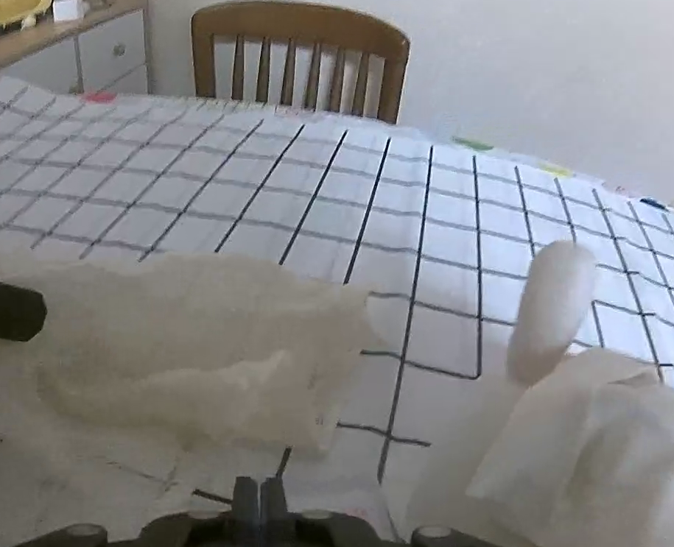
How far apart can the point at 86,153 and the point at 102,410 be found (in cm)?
30.2

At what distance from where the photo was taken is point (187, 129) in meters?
0.473

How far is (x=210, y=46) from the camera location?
1.087 metres

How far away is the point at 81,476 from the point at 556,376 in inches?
6.77

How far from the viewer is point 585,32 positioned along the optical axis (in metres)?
1.019

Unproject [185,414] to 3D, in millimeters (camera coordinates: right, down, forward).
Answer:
(-59, 55, 205)

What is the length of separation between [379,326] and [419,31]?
3.238 feet

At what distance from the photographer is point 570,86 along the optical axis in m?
1.094

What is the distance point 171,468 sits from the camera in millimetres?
194

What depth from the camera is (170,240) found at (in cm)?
32.9

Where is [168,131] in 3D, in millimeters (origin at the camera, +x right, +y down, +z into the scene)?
(-147, -132, 469)

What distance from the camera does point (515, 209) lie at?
0.412 m

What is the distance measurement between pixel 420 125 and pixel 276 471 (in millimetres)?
1107

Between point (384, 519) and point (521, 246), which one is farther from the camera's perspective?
point (521, 246)

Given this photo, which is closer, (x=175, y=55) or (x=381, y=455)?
(x=381, y=455)

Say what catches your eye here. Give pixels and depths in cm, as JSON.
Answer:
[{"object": "white plastic bottle", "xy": [552, 309], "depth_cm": 14.4}]

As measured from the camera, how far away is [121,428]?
0.665 feet

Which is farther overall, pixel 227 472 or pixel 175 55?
pixel 175 55
